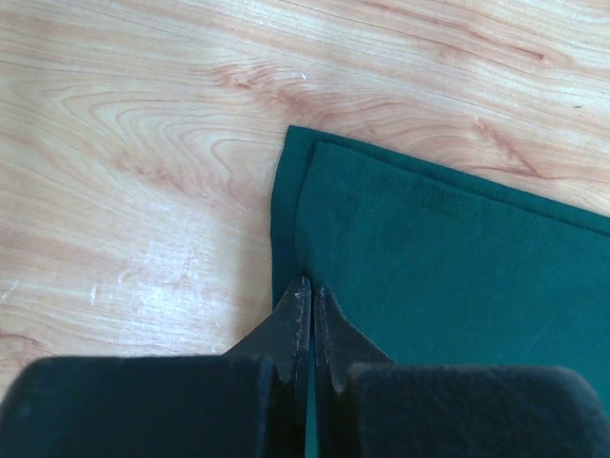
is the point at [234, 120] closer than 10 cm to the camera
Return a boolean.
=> false
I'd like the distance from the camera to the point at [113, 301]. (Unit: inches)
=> 5.7
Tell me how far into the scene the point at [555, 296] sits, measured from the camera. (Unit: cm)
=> 16.1
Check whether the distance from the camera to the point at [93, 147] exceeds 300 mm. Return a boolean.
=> false
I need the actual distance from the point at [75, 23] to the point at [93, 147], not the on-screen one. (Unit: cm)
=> 4.0
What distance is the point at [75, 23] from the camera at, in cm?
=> 13.8
